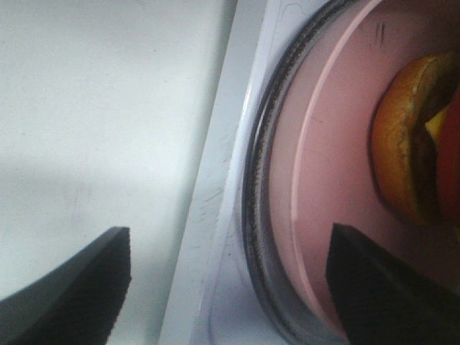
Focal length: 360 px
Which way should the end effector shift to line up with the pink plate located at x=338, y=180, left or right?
Right
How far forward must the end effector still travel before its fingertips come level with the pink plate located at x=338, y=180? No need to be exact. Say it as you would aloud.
Eighty-seven millimetres
